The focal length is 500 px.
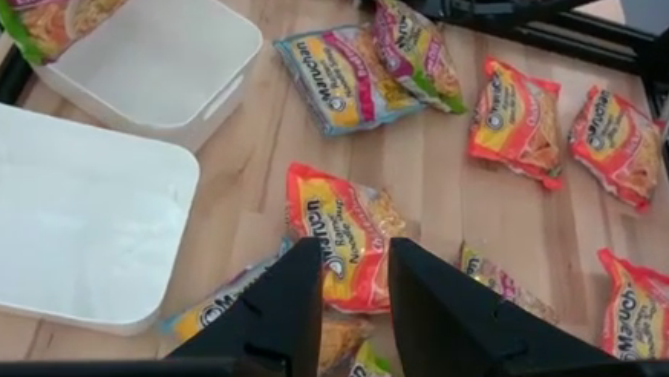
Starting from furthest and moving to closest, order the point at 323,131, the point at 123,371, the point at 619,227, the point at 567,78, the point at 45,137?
the point at 567,78
the point at 619,227
the point at 323,131
the point at 45,137
the point at 123,371

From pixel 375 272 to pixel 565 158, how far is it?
31.6 centimetres

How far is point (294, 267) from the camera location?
90 millimetres

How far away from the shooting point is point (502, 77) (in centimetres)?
58.0

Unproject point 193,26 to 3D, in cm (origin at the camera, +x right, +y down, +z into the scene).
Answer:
(-15.2, -17.3, 52.0)

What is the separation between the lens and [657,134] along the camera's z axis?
613 millimetres

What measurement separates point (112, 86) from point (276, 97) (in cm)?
16.6

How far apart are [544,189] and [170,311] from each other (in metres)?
0.41

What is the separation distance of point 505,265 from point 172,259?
32.7cm

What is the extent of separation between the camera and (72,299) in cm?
38.2

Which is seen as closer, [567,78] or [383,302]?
[383,302]

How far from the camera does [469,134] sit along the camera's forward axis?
55.3 centimetres

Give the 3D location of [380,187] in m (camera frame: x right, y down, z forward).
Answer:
(0.046, -0.001, 0.510)

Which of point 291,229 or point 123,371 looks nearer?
point 123,371

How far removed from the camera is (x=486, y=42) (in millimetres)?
656

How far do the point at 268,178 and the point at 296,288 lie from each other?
0.41 metres

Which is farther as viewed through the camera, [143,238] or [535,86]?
[535,86]

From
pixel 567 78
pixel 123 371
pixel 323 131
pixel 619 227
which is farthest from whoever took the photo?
pixel 567 78

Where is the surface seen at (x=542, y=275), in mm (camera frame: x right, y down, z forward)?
(208, 87, 509)

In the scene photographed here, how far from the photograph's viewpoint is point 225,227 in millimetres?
449

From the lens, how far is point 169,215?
43.1 cm

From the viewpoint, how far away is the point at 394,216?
0.46 meters

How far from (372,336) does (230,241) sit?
150 mm
